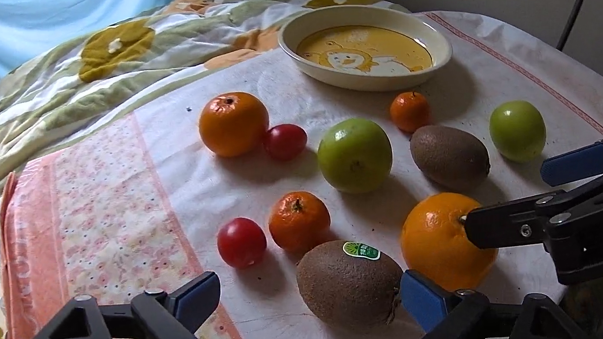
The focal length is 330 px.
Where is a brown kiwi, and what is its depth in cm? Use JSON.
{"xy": [351, 292], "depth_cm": 15.6}
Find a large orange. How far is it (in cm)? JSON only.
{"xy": [437, 248], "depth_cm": 16.5}
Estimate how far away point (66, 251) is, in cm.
21.2
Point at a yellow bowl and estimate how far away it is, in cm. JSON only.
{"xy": [314, 21], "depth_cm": 37.9}
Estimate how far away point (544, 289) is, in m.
0.18
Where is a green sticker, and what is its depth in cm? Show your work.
Pixel: (351, 248)
Edge pixels: (343, 247), (380, 253)
Span in pixels = √((380 − 343)² + (253 − 247)²) = 37 px
Real span ≈ 2.0 cm
Depth = focal length × real span / span in pixels = 330 × 2.0 / 37 = 17.8 cm
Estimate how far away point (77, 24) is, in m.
0.97
